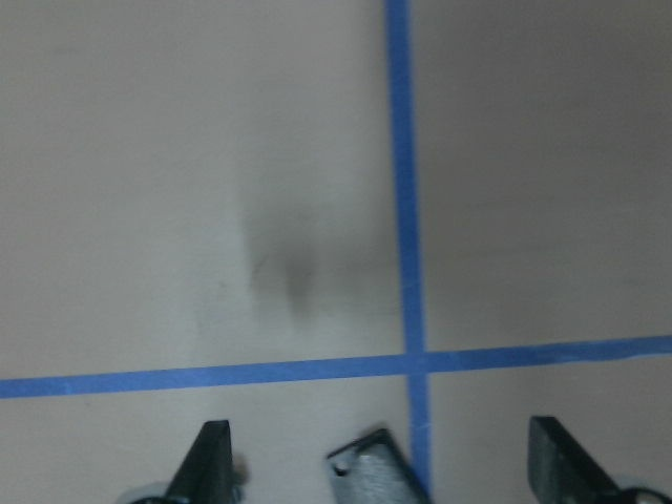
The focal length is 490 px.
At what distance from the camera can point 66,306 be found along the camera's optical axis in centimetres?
23.4

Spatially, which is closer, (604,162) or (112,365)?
(604,162)

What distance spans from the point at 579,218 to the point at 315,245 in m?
0.117

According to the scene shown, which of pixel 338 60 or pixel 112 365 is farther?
pixel 112 365

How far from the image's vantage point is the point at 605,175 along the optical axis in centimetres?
21.1

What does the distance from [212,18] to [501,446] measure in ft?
0.773

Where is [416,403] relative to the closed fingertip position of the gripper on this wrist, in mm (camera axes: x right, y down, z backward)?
(24, 14, -72)

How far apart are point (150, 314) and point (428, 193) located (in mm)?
142

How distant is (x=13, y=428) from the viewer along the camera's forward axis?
24.6 centimetres

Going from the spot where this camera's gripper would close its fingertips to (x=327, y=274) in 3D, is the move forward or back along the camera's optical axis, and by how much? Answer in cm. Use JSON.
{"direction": "forward", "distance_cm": 6.4}

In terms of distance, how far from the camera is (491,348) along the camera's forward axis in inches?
8.88

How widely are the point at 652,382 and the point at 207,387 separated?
8.24 inches

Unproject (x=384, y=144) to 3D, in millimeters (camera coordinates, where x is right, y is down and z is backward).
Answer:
(20, -48, -214)

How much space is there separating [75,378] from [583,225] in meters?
0.250

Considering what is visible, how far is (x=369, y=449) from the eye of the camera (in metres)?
0.227

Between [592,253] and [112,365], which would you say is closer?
[592,253]

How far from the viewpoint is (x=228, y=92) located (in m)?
0.214

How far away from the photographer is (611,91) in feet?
0.673

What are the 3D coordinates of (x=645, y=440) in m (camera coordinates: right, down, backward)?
(0.145, 0.088, -0.229)

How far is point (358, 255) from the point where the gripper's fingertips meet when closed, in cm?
8.4

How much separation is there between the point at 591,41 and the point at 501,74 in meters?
0.039

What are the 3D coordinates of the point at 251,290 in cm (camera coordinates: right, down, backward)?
(-4.1, 1.7, -22.8)

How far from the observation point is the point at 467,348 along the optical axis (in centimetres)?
22.6

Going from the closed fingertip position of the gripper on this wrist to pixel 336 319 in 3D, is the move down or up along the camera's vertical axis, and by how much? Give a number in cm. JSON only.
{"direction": "up", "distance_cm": 2.7}

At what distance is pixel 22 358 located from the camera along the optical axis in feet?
0.788
